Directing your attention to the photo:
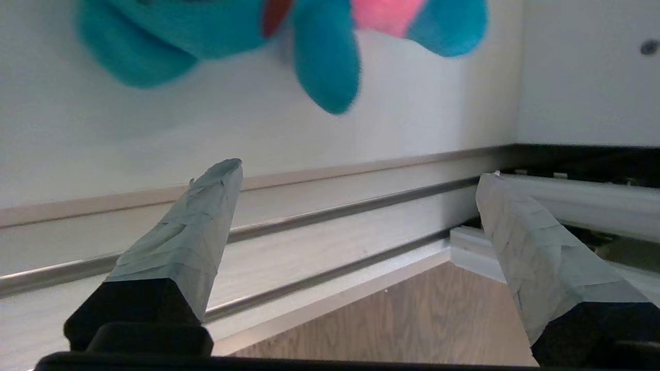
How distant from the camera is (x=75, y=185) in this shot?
143 millimetres

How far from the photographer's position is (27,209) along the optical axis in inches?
5.33

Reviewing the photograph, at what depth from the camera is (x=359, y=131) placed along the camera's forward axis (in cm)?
22.0

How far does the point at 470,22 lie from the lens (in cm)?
15.4

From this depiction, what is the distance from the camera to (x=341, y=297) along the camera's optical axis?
0.785ft

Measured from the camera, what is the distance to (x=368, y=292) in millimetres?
255

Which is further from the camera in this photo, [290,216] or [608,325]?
[290,216]

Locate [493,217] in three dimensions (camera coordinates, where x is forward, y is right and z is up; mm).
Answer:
(118, 57, -10)

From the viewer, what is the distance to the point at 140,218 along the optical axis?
0.159 meters

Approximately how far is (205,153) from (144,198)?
3.6cm

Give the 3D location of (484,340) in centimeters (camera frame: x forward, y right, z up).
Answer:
(49.7, 22.9, -22.4)

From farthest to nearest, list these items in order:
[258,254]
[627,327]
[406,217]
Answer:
[406,217]
[258,254]
[627,327]

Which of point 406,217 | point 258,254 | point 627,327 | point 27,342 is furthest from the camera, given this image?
point 406,217

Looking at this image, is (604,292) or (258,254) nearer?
(604,292)

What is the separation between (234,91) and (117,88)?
2.01 inches

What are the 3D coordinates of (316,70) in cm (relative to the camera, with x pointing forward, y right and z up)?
(15.2, -0.6, 5.4)

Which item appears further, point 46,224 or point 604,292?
point 46,224

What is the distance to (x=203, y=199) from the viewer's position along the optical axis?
0.108 m

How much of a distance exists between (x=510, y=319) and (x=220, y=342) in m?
0.510

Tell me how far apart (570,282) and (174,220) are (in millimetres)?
105

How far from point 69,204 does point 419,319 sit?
37.0 centimetres

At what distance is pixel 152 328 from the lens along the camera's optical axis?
6.5 centimetres

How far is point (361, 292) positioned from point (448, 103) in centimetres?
15.9
